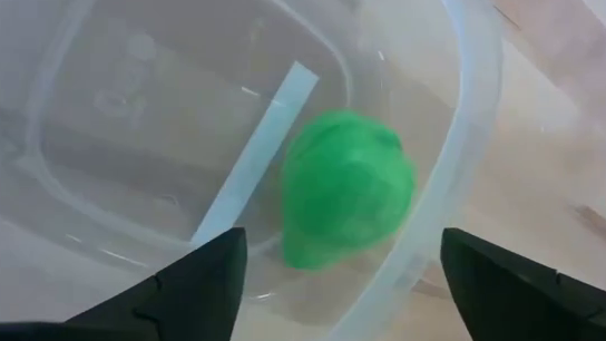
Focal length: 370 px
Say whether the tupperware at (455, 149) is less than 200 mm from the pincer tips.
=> yes
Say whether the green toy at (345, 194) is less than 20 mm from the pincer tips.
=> no
